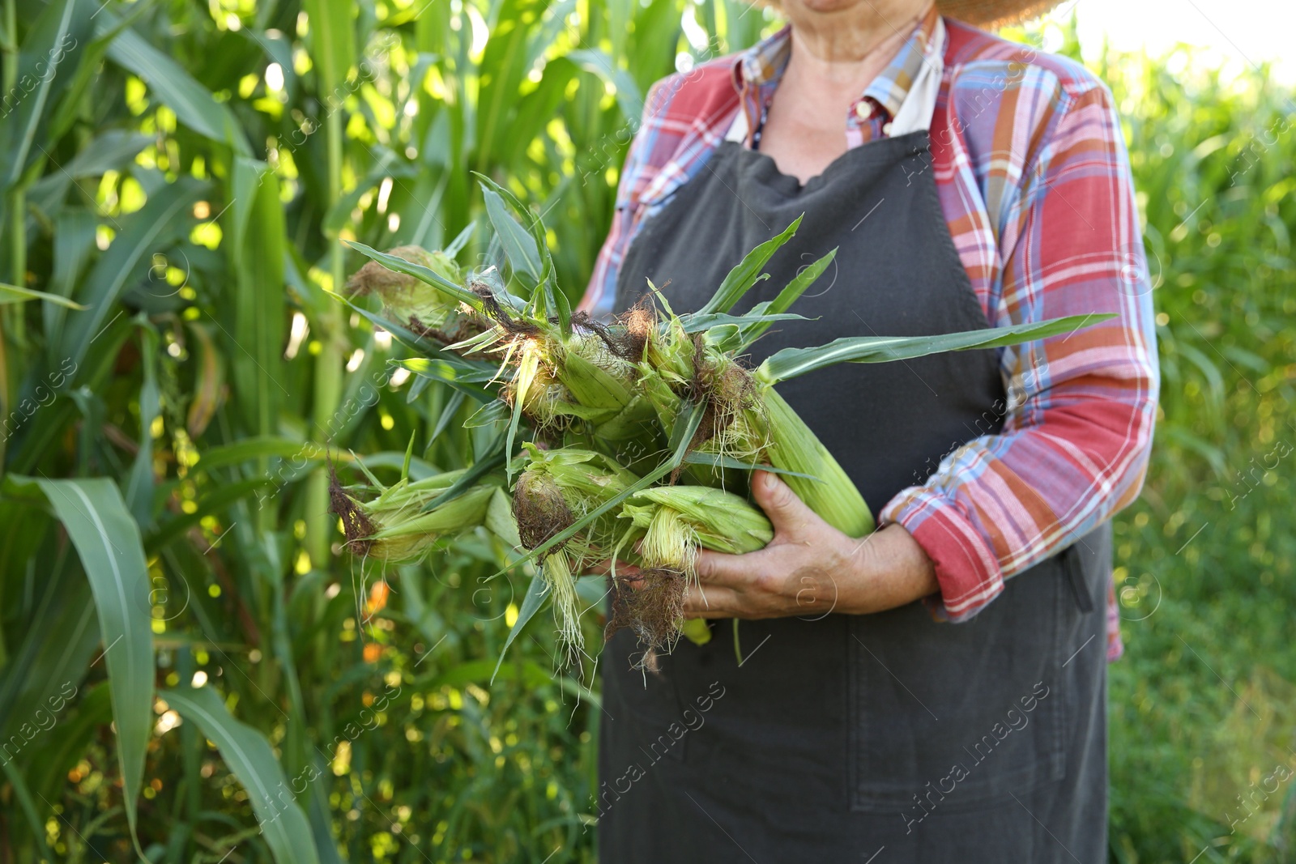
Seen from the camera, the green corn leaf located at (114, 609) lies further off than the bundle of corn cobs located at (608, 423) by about 22 cm.
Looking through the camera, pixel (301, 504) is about 141 cm away.
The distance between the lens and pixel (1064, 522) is 92 cm.
